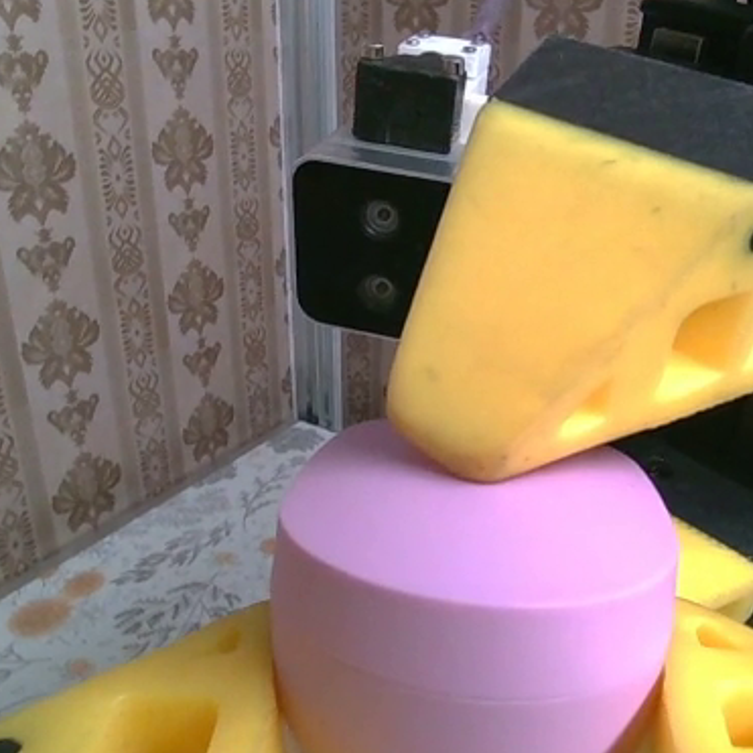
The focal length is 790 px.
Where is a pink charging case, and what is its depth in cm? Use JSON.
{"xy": [473, 630], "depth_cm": 6.1}
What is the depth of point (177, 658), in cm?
7.8
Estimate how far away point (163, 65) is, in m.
0.65
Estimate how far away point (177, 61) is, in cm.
66.2
